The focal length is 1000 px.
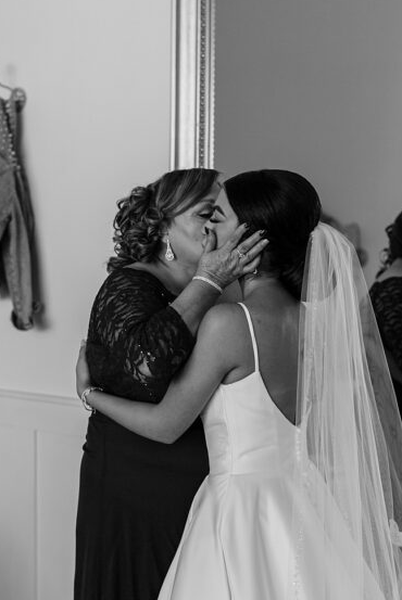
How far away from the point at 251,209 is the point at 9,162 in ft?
4.04

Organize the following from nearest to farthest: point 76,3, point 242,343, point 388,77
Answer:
point 242,343 < point 388,77 < point 76,3

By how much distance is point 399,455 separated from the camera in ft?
6.26

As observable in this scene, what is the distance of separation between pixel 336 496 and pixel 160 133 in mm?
1203

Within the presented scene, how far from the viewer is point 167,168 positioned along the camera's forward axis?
2.60 metres

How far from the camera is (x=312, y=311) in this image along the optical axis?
179 centimetres

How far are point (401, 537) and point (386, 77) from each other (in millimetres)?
1008

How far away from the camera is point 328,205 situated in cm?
230

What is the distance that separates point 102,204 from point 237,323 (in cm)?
106

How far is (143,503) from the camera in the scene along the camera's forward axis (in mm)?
2047

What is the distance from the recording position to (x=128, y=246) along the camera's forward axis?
83.0 inches

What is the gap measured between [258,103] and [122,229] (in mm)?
526

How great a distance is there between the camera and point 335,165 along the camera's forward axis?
2.29 meters

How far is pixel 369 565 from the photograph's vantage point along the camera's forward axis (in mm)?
1807

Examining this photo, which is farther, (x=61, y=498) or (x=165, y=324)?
(x=61, y=498)

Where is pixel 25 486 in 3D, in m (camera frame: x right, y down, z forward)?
(-0.52, 0.55, 3.02)

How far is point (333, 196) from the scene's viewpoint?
2296 mm

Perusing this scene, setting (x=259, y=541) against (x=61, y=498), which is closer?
(x=259, y=541)

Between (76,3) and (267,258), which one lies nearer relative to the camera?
(267,258)

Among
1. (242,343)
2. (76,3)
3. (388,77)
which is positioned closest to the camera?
(242,343)

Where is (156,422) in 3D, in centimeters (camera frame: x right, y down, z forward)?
(-8, 23, 192)

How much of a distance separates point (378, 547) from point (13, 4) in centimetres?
194

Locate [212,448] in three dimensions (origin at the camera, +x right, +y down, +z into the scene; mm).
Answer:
(22, 283, 1919)
